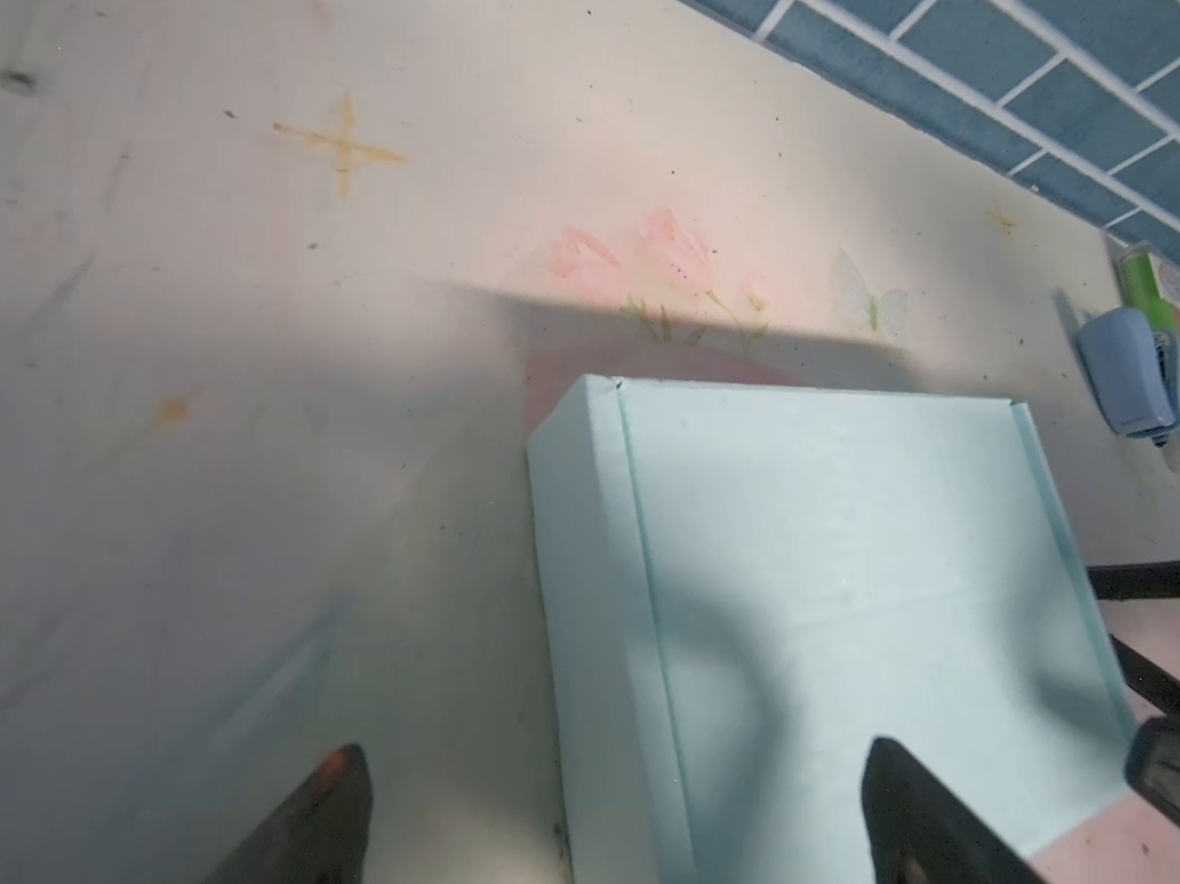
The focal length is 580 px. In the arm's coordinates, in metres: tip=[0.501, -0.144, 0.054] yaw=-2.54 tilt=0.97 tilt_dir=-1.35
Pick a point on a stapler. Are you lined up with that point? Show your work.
Stapler: at (1123, 373)
Where the gripper would land if lowered vertically: (517, 752)
Error right in the picture ≈ 0.305 m
Error up in the picture ≈ 0.149 m
Picture right, in the arm's axes = (cos(yaw), sin(yaw)) = (cos(-2.54), sin(-2.54)) = (-0.824, -0.566)
Picture up, in the arm's axes = (-sin(yaw), cos(yaw)) = (0.566, -0.824)
Move = error right × picture right + error up × picture up = 0.305 × (-0.824, -0.566) + 0.149 × (0.566, -0.824) = (-0.167, -0.295) m
Target = tip + move = (0.501, -0.144) + (-0.167, -0.295) = (0.334, -0.439) m
Distance to move = √((-0.167)² + (-0.295)²) = 0.339 m
Lined up (within 0.02 m)? 0.339 ≥ 0.02, so no
